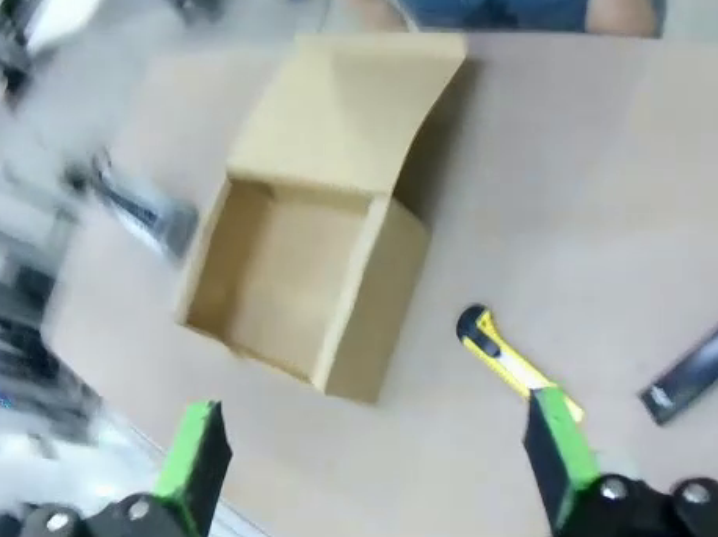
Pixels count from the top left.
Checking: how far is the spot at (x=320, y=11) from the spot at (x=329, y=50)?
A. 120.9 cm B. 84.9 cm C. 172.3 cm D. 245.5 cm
C

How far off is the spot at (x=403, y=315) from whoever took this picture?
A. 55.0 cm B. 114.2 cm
A

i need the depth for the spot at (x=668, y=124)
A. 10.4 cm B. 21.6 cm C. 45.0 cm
C

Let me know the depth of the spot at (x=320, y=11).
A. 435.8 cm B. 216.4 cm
B

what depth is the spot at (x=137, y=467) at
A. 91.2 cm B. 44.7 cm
A

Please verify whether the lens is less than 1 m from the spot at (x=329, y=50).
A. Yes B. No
A

